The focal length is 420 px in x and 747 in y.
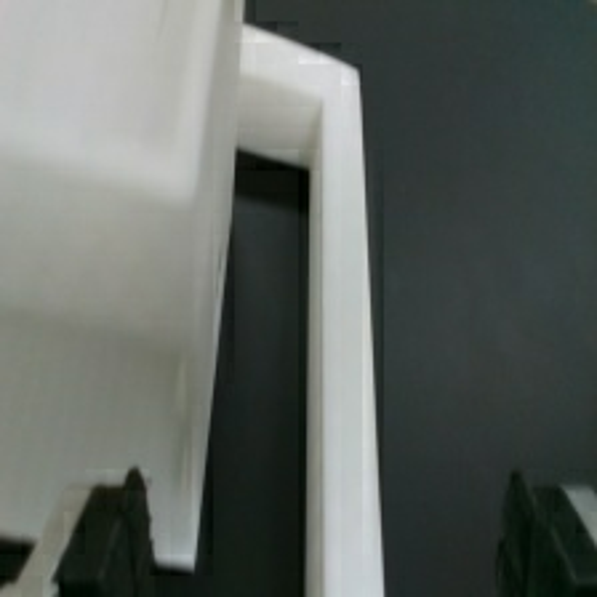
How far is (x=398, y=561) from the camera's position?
17.3 centimetres

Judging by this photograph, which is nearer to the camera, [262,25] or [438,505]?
[438,505]

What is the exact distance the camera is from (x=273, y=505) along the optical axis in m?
0.170

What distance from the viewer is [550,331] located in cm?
22.8

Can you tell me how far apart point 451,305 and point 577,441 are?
7.0 centimetres

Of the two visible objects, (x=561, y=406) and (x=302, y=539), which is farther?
(x=561, y=406)

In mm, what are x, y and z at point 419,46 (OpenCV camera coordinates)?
(80, -95, 287)

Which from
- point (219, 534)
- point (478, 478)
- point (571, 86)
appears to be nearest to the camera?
point (219, 534)

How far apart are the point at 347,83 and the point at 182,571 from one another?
14.9 centimetres

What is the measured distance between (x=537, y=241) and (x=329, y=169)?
137 mm

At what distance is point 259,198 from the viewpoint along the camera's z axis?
0.713 feet

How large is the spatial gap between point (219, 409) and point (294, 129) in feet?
0.287

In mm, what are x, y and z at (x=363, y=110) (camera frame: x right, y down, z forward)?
(37, -63, 255)

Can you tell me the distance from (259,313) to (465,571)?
0.356ft

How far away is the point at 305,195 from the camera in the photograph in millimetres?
224

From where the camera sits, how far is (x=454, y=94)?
277 mm

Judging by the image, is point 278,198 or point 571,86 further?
point 571,86

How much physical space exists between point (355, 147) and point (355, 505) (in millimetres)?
99

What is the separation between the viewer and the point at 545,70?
1.009 feet

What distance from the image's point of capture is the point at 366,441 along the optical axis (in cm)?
15.3

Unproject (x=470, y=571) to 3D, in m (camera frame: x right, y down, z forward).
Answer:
(0.071, 0.066, 0.178)

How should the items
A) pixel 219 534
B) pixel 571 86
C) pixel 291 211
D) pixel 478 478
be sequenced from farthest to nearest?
pixel 571 86
pixel 291 211
pixel 478 478
pixel 219 534

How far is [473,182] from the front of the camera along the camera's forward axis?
0.254 metres
